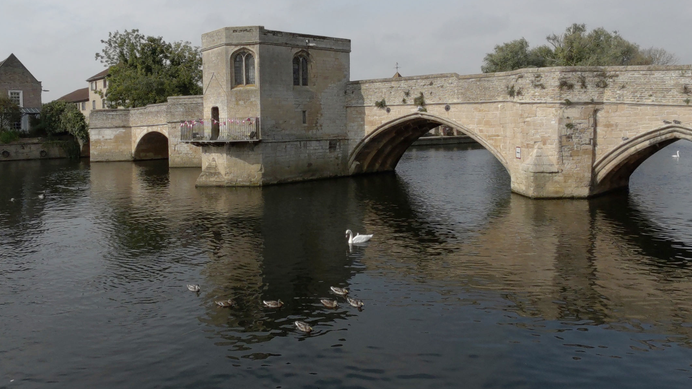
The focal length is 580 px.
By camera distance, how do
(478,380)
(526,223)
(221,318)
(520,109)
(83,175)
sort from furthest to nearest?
(83,175)
(520,109)
(526,223)
(221,318)
(478,380)

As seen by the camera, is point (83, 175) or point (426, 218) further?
point (83, 175)

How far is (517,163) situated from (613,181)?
4645 mm

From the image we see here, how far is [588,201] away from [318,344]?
18681 millimetres

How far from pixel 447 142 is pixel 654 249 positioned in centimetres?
4963

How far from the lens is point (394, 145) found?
38714mm

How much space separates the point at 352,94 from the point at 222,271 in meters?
20.2

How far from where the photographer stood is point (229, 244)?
20232 mm

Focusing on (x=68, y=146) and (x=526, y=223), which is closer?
(x=526, y=223)

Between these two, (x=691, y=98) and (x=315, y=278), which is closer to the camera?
(x=315, y=278)

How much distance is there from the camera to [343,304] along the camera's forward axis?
14.6 meters

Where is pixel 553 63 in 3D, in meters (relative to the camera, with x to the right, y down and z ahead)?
(21.44, -14.00, 62.46)

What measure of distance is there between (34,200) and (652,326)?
28.5 m

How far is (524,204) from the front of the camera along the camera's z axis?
26.7 metres

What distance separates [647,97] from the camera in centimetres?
2456

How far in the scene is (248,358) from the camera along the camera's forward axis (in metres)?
11.6

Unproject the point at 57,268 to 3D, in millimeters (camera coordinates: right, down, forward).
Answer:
(-8960, 2304, 17300)

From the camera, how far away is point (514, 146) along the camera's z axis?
28.4m

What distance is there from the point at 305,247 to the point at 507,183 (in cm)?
1835

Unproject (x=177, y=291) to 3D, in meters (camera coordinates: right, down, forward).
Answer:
(-4.56, 2.58, 15.38)

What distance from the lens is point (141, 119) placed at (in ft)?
155

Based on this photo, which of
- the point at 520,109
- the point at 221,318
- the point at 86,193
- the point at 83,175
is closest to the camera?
the point at 221,318

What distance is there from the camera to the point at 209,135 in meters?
31.4
